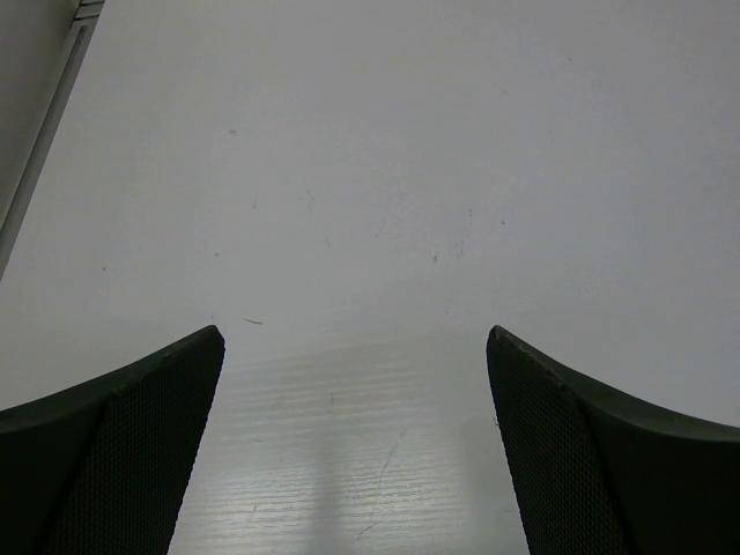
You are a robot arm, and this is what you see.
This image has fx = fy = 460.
Please tell me whether the surface at [315, 507] or the surface at [483, 306] is farther from the camera.
Answer: surface at [483, 306]
What distance separates the surface at [153, 346] from the camera in m? Digits only.
Answer: 0.264
the depth at the surface at [282, 287] in m? Digits only.
Answer: 0.275
For the log: distance between the surface at [153, 346] and the surface at [679, 158] in m? Digits only.
Answer: 0.349
